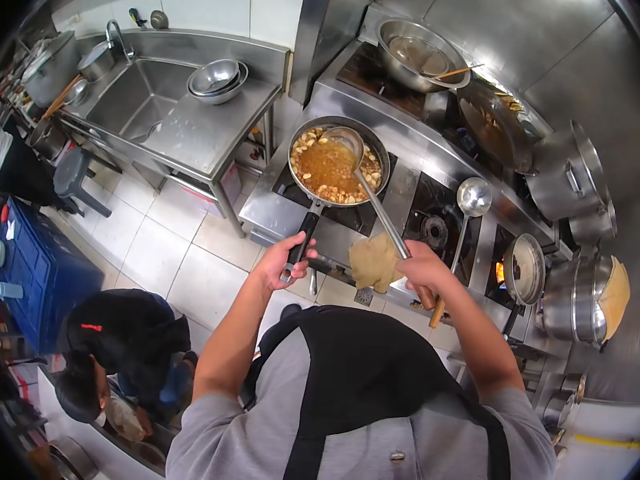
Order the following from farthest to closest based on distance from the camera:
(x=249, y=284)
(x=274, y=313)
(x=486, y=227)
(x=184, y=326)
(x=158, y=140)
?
(x=274, y=313), (x=184, y=326), (x=486, y=227), (x=158, y=140), (x=249, y=284)

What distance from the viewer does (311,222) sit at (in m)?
0.55

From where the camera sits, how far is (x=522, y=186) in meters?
0.73

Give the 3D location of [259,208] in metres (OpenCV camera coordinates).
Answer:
(-0.172, -0.088, 0.680)

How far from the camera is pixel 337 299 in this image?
1.40 meters

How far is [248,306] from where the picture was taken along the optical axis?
438 millimetres

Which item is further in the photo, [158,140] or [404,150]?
[404,150]

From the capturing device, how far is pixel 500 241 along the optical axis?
0.78m

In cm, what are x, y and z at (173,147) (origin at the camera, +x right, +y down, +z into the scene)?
(-42.2, -26.2, 57.9)

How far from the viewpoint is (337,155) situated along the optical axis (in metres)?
0.67

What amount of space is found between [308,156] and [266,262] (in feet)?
1.08

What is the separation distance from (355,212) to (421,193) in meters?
0.27

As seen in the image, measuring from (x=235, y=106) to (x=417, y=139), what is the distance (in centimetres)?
63.6

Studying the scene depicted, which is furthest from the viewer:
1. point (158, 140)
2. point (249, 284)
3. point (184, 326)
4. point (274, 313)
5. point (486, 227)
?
point (274, 313)

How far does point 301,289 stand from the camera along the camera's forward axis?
149.5 cm

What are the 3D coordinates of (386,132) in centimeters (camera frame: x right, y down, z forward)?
(23.4, -38.7, 80.0)

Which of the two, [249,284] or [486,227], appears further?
[486,227]

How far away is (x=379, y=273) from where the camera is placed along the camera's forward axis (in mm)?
656

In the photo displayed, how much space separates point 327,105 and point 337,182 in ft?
1.18

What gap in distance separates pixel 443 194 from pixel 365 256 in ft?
1.30

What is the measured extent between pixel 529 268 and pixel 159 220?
201.2 centimetres

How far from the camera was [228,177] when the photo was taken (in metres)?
1.16

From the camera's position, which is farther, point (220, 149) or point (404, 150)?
point (404, 150)
